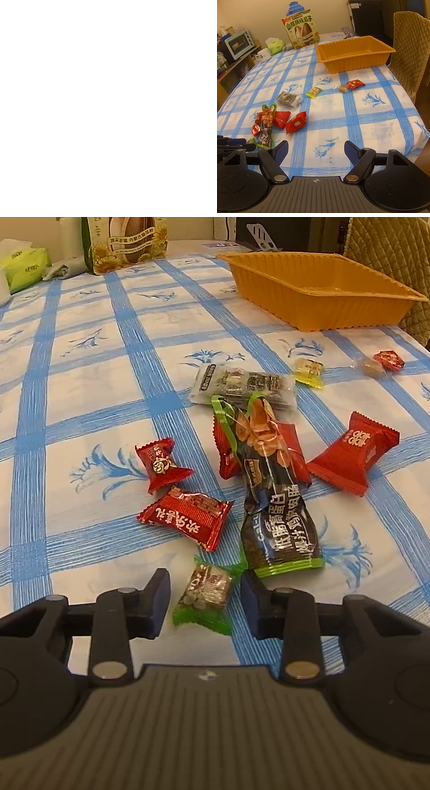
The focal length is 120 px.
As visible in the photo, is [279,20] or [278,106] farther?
[279,20]

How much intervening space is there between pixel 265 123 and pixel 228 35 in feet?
4.833

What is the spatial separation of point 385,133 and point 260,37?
1.807 m

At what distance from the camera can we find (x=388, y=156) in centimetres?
7.4

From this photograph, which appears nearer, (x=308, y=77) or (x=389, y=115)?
(x=389, y=115)

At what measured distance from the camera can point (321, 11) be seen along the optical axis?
110.2 centimetres

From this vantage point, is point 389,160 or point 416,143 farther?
point 416,143

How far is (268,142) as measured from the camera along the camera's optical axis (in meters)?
0.256

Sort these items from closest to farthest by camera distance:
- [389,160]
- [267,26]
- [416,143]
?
[389,160], [416,143], [267,26]

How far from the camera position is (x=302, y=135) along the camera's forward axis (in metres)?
0.267

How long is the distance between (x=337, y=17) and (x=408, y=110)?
1371 millimetres

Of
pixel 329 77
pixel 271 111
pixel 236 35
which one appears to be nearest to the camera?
pixel 271 111

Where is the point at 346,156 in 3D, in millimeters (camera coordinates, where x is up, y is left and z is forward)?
(-94, -43, 213)

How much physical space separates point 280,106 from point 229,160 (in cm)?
30.7

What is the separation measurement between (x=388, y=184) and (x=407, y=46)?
974 millimetres

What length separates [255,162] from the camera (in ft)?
0.237

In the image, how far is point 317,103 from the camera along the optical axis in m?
0.332

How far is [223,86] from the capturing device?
1161mm

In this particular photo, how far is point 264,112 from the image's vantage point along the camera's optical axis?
28.5cm

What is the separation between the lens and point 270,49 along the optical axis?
2.698 ft

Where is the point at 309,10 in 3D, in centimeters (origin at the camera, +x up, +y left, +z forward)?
(62.4, 7.8, 61.1)

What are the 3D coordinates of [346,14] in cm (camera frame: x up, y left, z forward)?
(106.8, -27.7, 110.0)

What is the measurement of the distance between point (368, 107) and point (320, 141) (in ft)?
0.463
